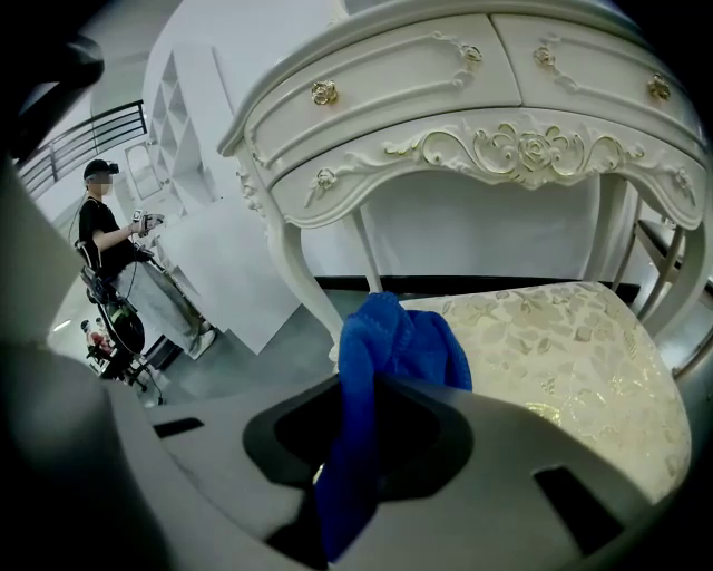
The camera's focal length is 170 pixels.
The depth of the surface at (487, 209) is 46 centimetres.
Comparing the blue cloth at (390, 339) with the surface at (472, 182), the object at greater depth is the surface at (472, 182).
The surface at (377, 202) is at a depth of 62 centimetres.
